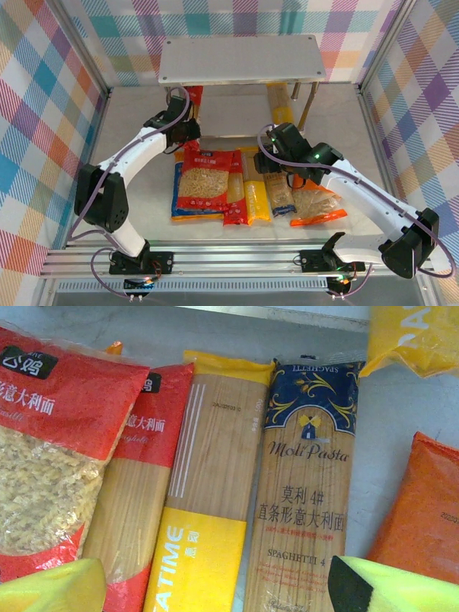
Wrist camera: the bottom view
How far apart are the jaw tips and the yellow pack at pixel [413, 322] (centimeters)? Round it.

That's about 20 cm.

